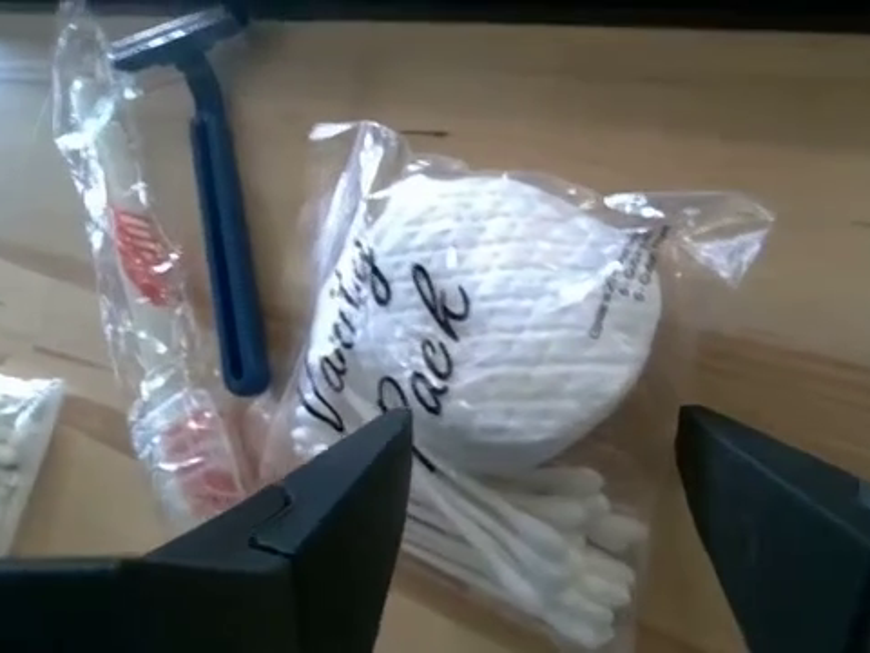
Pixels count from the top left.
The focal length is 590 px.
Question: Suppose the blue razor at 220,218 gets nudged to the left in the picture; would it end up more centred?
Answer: no

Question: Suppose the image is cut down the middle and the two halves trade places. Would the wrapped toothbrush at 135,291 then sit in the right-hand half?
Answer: yes

